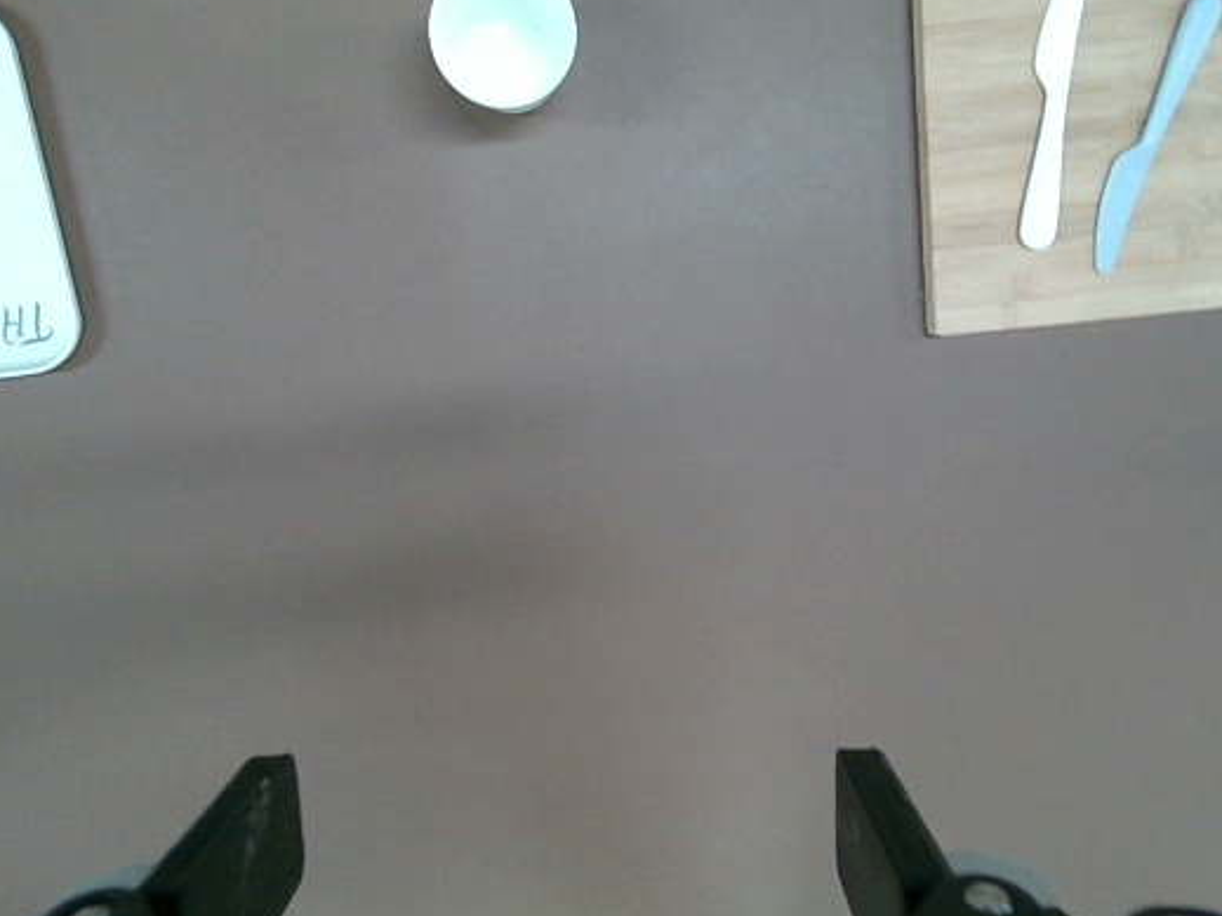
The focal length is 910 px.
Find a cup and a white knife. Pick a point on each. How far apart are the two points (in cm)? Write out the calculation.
Cup: at (505, 34), depth ≈ 49.0 cm
White knife: at (1063, 20), depth ≈ 54.9 cm
Difference in the image plane ≈ 33.3 cm
Depth difference = 54.9 − 49.0 = 5.9 cm
Straight-line distance = √(difference in the image plane² + depth difference²) = √(33.3² + 5.9²) = 33.8 cm
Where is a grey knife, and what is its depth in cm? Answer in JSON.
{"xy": [1204, 10], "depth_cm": 54.9}
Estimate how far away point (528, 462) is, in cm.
59.4
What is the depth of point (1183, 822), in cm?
66.7
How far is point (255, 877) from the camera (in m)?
0.131
